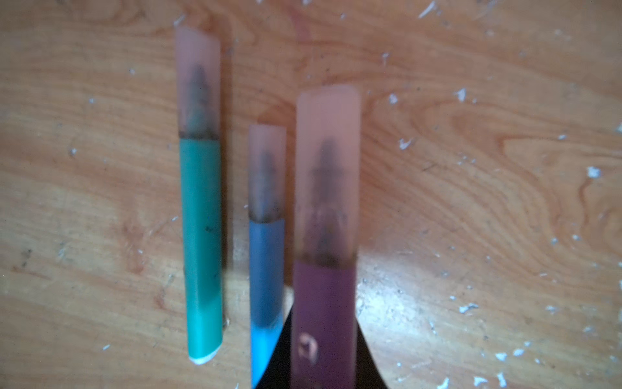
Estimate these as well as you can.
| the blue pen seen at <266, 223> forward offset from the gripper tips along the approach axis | 1.2 cm |
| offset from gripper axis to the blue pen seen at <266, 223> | left 1.9 cm and up 3.6 cm |
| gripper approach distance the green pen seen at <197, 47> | 3.6 cm |
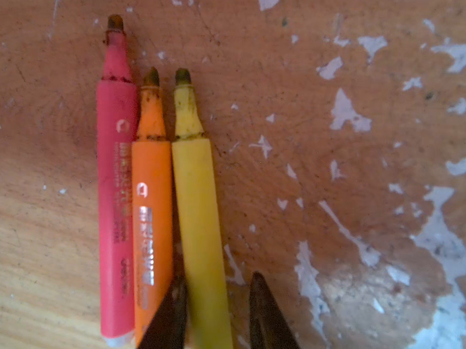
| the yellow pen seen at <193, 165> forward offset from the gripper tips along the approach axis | 1.5 cm |
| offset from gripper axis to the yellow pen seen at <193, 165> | left 0.6 cm and up 4.3 cm |
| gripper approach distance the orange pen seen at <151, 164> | 1.9 cm |
